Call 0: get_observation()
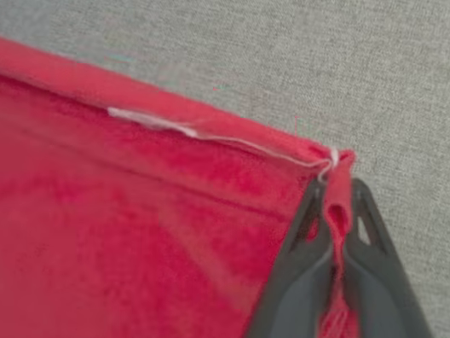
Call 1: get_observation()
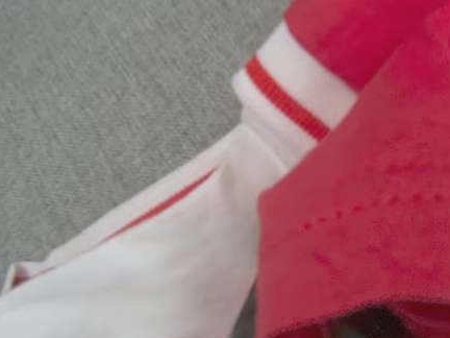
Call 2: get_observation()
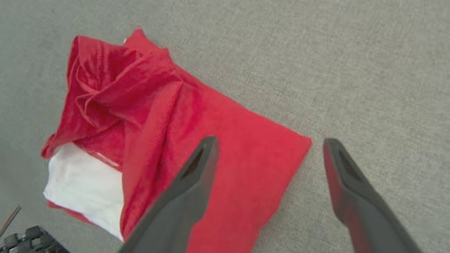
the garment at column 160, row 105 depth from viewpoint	210 millimeters
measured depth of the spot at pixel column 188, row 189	82 millimeters
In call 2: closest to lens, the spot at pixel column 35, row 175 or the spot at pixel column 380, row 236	the spot at pixel column 380, row 236
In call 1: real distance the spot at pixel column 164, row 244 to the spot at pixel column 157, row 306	13 millimeters
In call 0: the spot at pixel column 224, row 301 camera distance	154 millimeters
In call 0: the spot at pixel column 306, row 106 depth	166 millimeters
